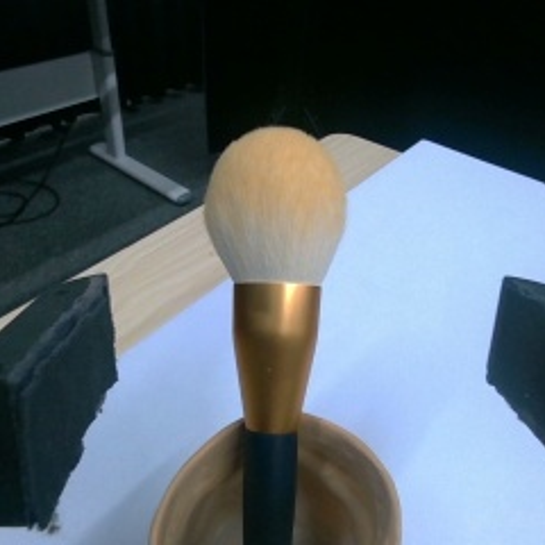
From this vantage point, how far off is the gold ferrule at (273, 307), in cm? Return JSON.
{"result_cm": 15}

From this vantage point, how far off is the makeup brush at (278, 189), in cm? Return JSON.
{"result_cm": 15}

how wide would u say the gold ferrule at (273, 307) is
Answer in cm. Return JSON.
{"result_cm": 2}

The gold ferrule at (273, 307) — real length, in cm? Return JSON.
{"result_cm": 5}

